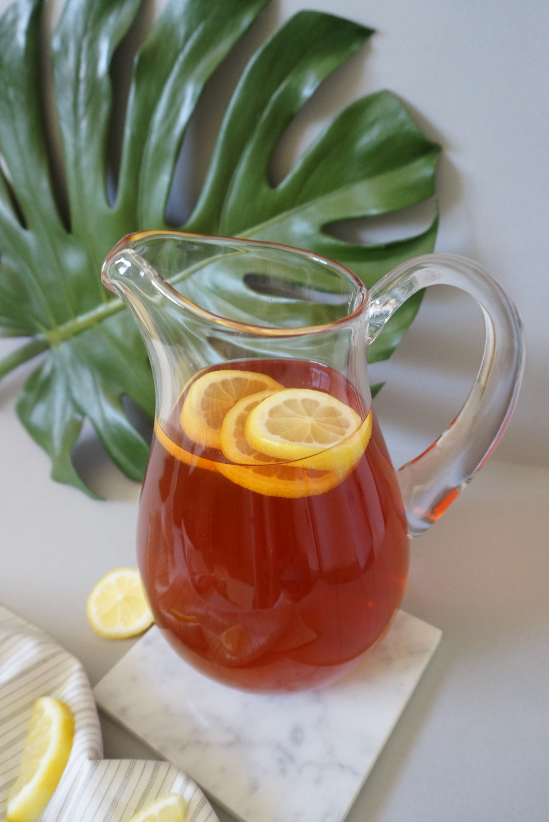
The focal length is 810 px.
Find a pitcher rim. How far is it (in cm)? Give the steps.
Location: (234, 322)
Endpoints: (108, 253), (362, 312)
Apparent span = sqrt((362 - 108)**2 + (312 - 253)**2) = 261 px
Real span ~ 11.7 cm
Distance from the camera = focal length * real span / apparent span = 810 * 11.7 / 261 = 36.3 cm
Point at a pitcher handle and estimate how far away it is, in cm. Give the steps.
Location: (483, 397)
Endpoints: (421, 532), (461, 256)
Apparent span = sqrt((461 - 421)**2 + (532 - 256)**2) = 279 px
Real span ~ 13.7 cm
Distance from the camera = focal length * real span / apparent span = 810 * 13.7 / 279 = 39.8 cm
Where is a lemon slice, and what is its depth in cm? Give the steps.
Location: (282, 479)
Endpoints: (219, 471), (341, 481)
Apparent span = sqrt((341 - 219)**2 + (481 - 471)**2) = 122 px
Real span ~ 5.6 cm
Distance from the camera = focal length * real span / apparent span = 810 * 5.6 / 122 = 37.2 cm
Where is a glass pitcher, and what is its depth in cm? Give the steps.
Location: (286, 451)
Endpoints: (283, 688), (292, 251)
Apparent span = sqrt((292 - 283)**2 + (688 - 251)**2) = 437 px
Real span ~ 21.0 cm
Distance from the camera = focal length * real span / apparent span = 810 * 21.0 / 437 = 38.9 cm
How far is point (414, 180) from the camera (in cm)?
51.0
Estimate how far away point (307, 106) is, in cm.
54.5
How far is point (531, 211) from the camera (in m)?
0.51
